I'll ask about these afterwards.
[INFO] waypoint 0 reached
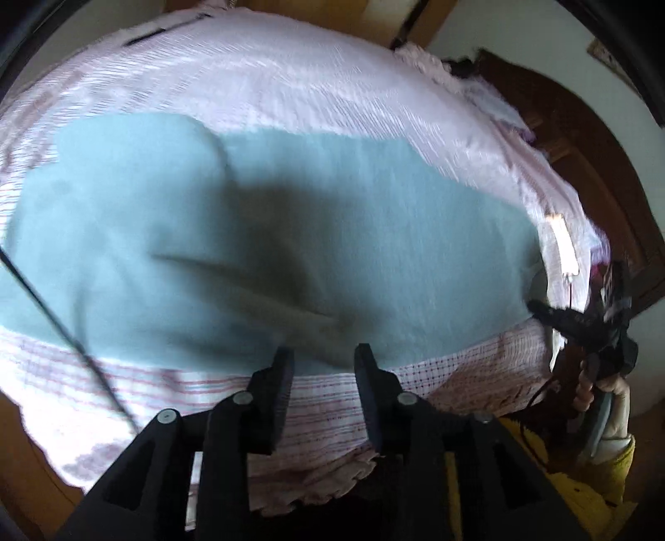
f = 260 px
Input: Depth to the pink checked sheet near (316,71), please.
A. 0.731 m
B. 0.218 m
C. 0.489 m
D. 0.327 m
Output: D
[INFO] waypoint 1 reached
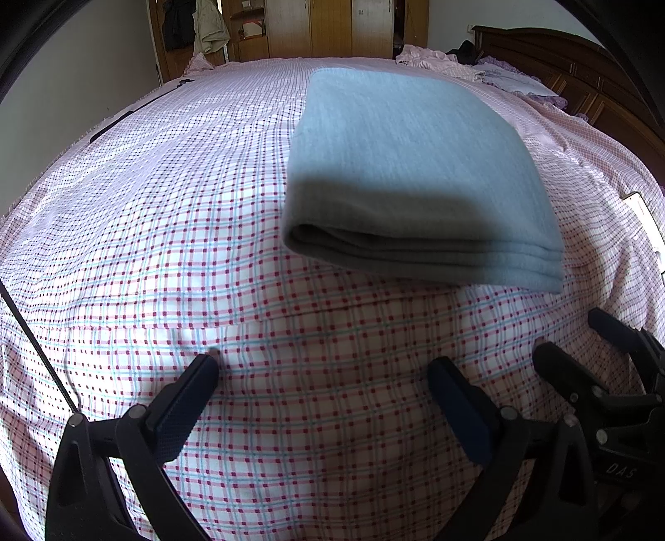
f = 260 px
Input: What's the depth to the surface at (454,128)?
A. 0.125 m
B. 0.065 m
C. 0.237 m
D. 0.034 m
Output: A
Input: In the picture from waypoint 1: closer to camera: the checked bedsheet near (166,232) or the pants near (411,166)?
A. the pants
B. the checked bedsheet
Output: A
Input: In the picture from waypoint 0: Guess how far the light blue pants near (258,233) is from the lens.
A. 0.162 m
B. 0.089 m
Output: A
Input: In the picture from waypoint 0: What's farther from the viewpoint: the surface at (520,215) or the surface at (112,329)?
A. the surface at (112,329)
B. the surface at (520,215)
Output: B
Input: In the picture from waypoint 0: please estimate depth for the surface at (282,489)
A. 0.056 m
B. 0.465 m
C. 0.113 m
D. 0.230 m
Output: C
